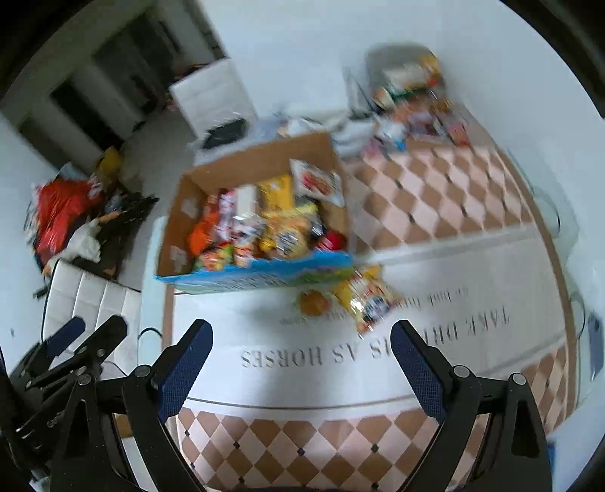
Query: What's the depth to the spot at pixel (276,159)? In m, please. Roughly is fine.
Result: Along the camera's viewing axis, the spot at pixel (276,159) is 0.44 metres out.
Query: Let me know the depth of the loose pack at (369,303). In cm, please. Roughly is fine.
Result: The range from the camera to the loose pack at (369,303) is 33 centimetres.
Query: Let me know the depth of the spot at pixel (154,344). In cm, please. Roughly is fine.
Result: The spot at pixel (154,344) appears at a camera distance of 43 centimetres.
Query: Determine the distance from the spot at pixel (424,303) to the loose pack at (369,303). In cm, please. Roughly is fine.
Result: The estimated distance from the loose pack at (369,303) to the spot at pixel (424,303) is 10 centimetres.
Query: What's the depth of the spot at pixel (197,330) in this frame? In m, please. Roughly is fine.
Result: From the lens, the spot at pixel (197,330) is about 0.10 metres away.
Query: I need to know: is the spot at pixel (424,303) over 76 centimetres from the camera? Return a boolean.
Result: false
